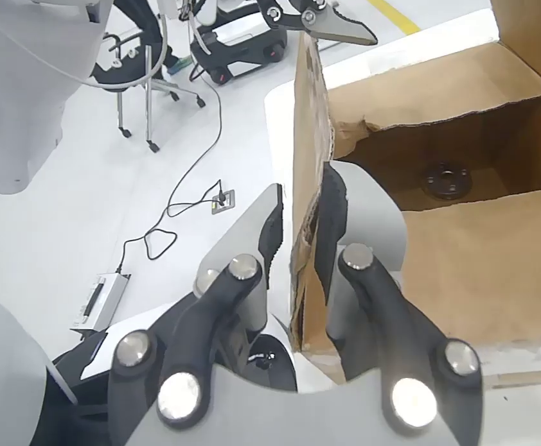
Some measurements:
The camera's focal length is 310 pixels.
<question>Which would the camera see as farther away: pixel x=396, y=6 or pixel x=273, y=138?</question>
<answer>pixel x=396, y=6</answer>
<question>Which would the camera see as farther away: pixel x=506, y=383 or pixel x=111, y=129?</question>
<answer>pixel x=111, y=129</answer>
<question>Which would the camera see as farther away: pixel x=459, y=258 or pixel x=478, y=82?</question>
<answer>pixel x=478, y=82</answer>
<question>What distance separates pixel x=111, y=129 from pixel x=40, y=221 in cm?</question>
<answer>86.2</answer>
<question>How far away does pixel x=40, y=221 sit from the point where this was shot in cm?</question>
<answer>207.3</answer>
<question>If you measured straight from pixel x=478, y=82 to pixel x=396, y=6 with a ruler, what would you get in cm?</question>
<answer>233.5</answer>
